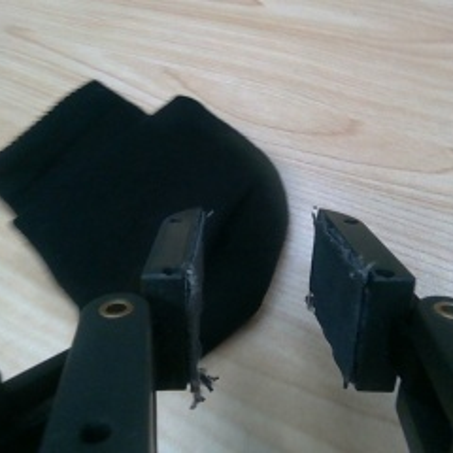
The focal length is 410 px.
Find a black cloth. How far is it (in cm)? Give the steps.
Pixel: (108, 167)
Edges: (62, 287), (242, 137)
Apparent span = √((242 - 62)² + (287 - 137)²) = 234 px
Real span ≈ 9.5 cm
Distance from the camera = focal length · real span / apparent span = 410 · 9.5 / 234 = 16.6 cm
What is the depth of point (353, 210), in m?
0.154
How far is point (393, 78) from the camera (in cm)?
17.7
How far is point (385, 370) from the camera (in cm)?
7.7
